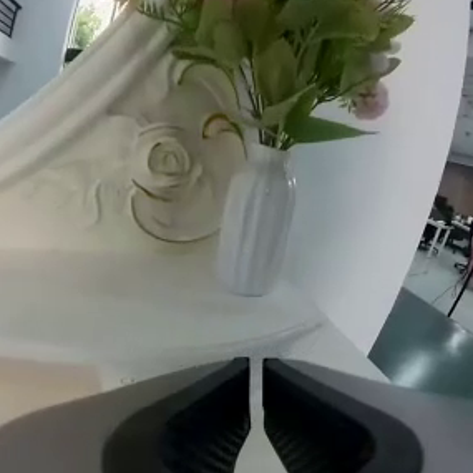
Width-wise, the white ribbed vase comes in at 5 cm.
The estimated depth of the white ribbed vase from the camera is 19 cm.
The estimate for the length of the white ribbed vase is 12 cm.
